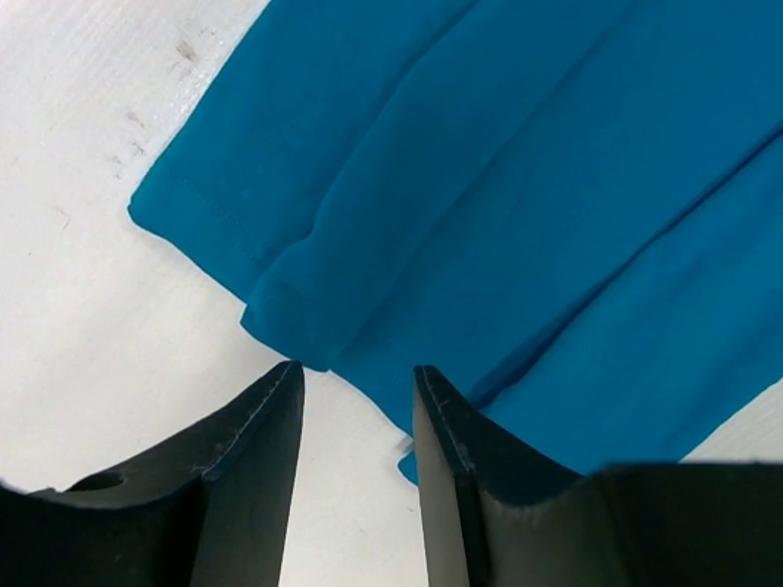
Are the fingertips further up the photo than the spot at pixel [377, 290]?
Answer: No.
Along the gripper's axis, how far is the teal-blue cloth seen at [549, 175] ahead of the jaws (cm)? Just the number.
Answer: 7.8
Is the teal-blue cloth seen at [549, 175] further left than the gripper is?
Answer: No.
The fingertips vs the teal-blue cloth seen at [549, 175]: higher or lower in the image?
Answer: Lower.
